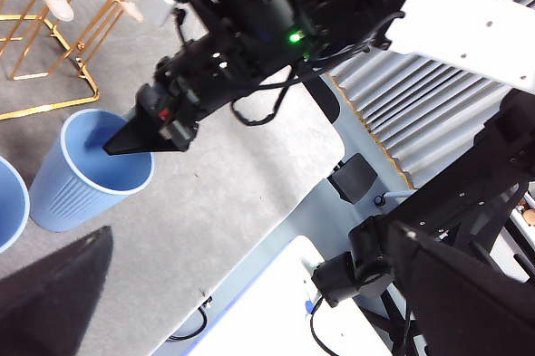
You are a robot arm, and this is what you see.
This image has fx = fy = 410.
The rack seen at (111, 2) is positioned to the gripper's left.
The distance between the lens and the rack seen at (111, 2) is forty-five centimetres.
